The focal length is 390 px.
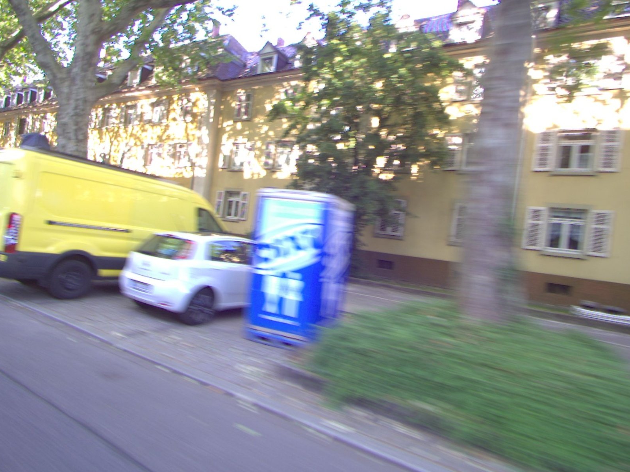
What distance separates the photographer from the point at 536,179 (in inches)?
588

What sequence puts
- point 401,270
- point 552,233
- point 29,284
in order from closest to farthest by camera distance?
1. point 29,284
2. point 552,233
3. point 401,270

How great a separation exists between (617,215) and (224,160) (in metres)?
19.6

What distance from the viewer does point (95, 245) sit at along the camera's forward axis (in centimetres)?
740

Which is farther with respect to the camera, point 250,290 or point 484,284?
point 250,290

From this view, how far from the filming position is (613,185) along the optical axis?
13.7 m

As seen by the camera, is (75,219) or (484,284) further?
(75,219)

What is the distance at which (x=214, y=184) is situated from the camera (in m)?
24.5

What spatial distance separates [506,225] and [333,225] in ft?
7.63

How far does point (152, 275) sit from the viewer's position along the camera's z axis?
6.25 meters

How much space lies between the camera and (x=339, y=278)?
625cm

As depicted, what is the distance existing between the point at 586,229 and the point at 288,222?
13.2 meters

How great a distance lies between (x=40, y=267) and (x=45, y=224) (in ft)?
2.30

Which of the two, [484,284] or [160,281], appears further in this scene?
[160,281]

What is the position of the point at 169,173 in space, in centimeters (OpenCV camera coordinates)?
(-965, -401, 2607)

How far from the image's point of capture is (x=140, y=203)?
811 cm

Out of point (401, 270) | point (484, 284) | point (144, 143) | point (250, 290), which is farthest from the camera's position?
point (144, 143)

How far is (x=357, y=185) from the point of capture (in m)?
14.0

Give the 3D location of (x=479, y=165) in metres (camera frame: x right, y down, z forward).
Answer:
(2.08, -0.86, 4.90)

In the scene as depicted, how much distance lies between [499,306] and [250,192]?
19.3m

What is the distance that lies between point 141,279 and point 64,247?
5.95 ft

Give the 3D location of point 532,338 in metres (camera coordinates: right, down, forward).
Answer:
(2.46, 1.12, 4.34)

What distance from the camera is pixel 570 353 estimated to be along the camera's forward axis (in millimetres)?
4096
